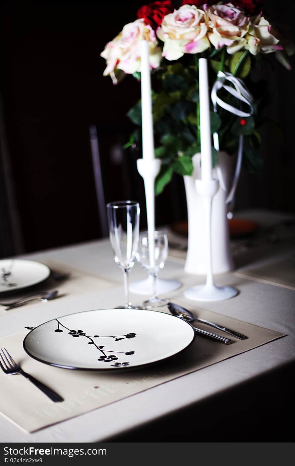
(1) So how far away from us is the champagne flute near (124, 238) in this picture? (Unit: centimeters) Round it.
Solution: Roughly 142cm.
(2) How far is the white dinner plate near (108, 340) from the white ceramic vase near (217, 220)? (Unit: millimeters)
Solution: Roughly 475mm.
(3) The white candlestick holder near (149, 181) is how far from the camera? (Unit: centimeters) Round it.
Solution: Roughly 156cm.
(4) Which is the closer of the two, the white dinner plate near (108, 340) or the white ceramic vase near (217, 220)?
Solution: The white dinner plate.
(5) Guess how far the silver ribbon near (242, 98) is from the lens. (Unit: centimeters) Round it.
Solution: Roughly 152cm.
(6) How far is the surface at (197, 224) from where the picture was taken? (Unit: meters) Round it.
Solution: Roughly 1.64m.
